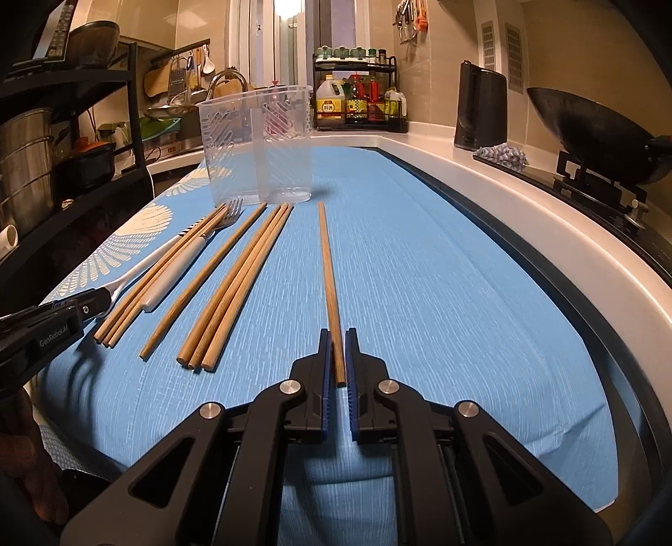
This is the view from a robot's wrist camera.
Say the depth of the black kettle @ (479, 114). About 0.475 meters.
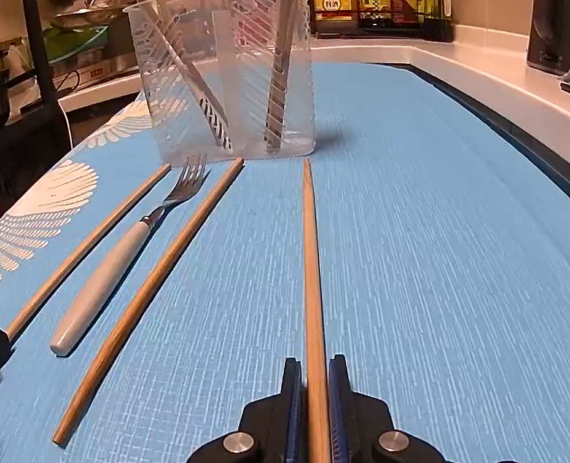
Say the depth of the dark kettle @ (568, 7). About 0.394 meters.
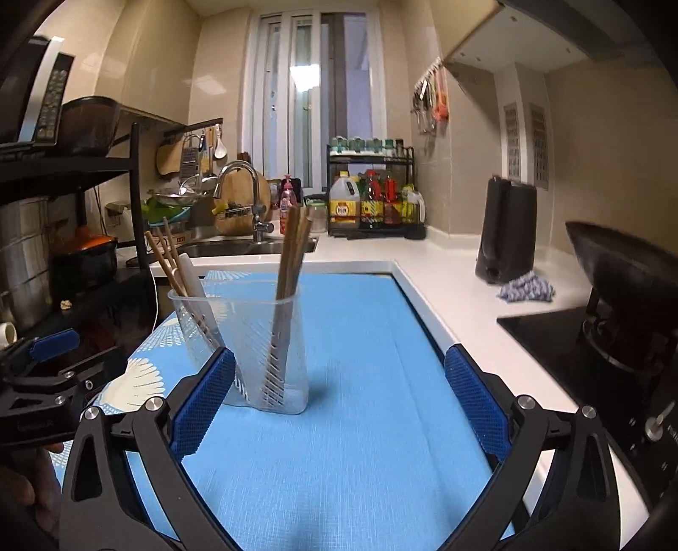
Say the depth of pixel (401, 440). About 0.239 meters.
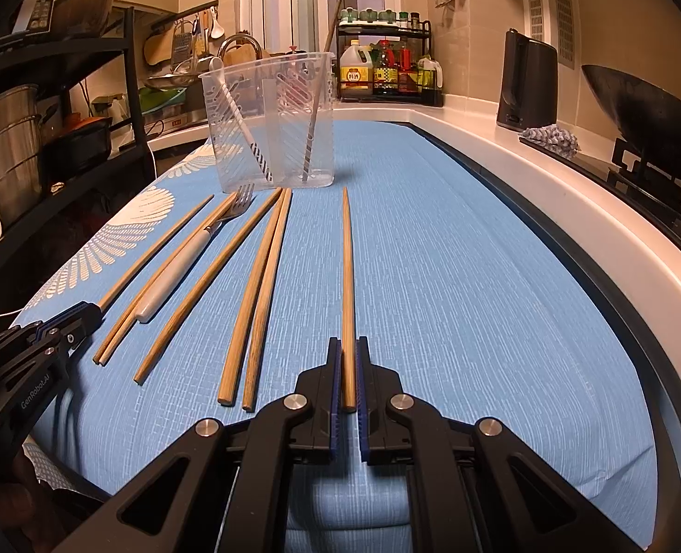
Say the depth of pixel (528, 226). About 0.244 meters.
